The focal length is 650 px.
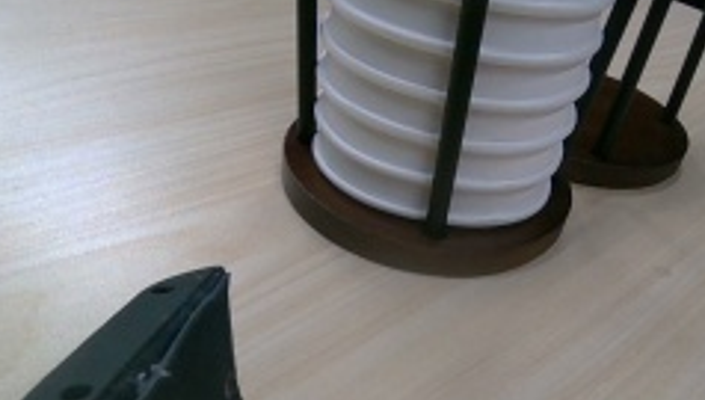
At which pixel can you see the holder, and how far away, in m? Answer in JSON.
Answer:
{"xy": [425, 223], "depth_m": 0.198}

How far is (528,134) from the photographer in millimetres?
190

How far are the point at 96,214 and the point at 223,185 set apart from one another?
42mm

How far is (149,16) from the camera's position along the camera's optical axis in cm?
34.6

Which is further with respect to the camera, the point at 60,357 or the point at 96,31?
the point at 96,31

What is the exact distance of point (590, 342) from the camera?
0.185m

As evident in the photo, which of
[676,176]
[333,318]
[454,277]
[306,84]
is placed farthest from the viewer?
[676,176]

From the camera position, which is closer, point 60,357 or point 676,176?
point 60,357

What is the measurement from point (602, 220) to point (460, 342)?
0.097 meters

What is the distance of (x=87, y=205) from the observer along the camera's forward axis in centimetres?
21.0

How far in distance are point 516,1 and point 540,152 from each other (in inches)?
2.07

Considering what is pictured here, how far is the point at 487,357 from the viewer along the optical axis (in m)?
0.175

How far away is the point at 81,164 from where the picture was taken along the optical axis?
0.228 metres

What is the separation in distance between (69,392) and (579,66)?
0.542 feet

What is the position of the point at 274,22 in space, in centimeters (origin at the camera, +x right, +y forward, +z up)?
(-4.1, 36.6, 9.6)

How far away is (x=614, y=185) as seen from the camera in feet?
0.858

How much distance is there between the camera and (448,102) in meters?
0.174

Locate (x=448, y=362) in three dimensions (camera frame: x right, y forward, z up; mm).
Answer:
(26, 172, -45)
